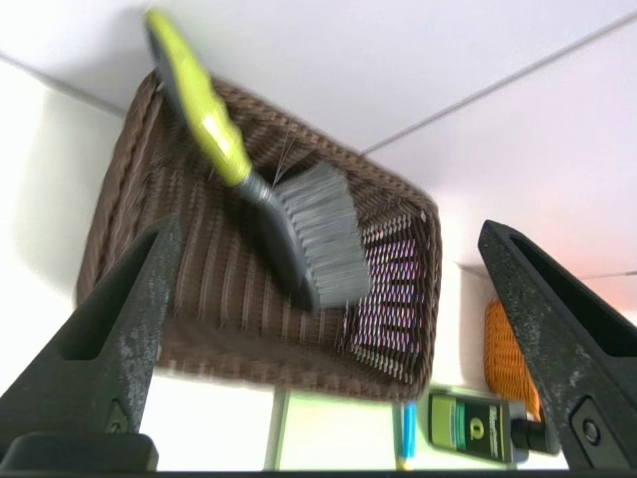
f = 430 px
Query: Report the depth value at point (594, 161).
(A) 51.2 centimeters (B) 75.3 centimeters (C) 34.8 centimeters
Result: C
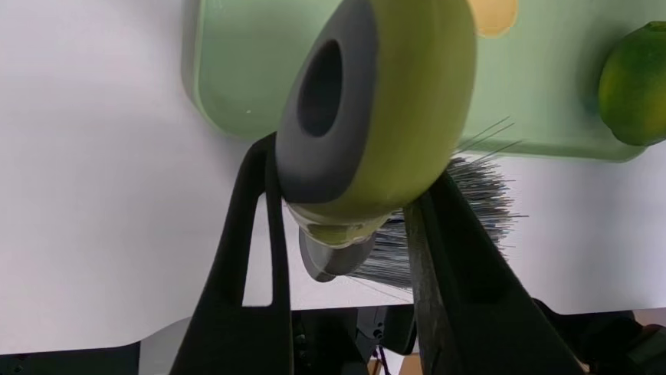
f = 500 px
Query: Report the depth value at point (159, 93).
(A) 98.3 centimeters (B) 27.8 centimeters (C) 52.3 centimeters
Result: B
